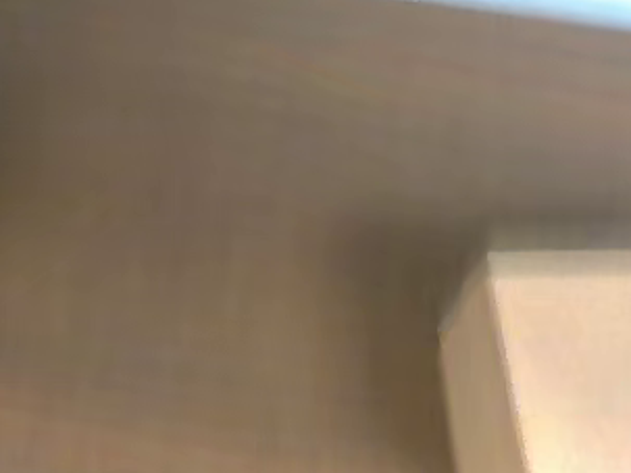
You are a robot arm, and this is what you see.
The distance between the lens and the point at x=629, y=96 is 53 cm.
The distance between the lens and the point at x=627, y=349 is 32 cm.
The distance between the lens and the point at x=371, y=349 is 42 cm.
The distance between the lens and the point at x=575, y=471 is 29 cm.
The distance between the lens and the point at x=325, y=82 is 52 cm.
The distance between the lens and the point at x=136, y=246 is 44 cm.
